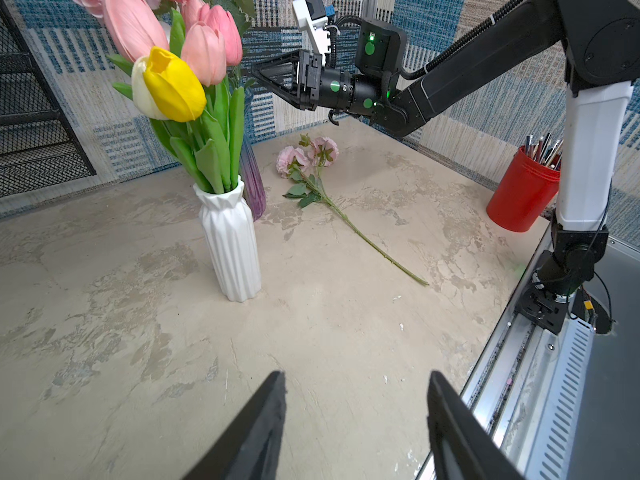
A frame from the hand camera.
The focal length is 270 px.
the white vase located at (225, 212) left-right relation to gripper: left
the white vase located at (225, 212) forward offset from the jaw tips along the gripper's axis (mm): 224
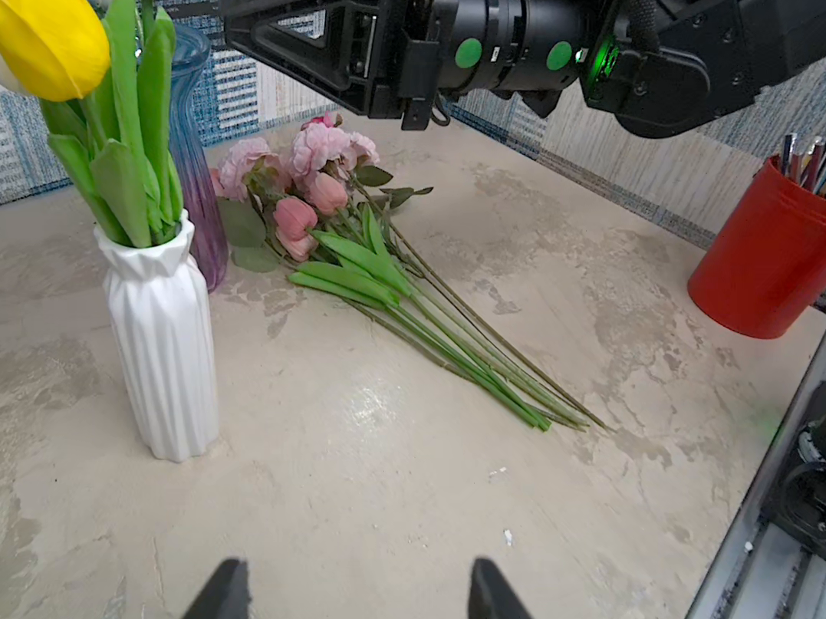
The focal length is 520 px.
the white ribbed vase located at (153, 280) left-right relation to gripper: left
the white ribbed vase located at (153, 280) forward offset from the jaw tips along the gripper's axis (mm): 198
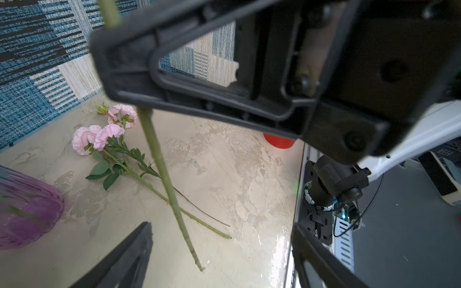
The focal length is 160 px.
the green stem located at (127, 168) left-right relation to gripper: left
the green stem located at (127, 168) forward offset from the jaw tips along the gripper's axis (mm): 262
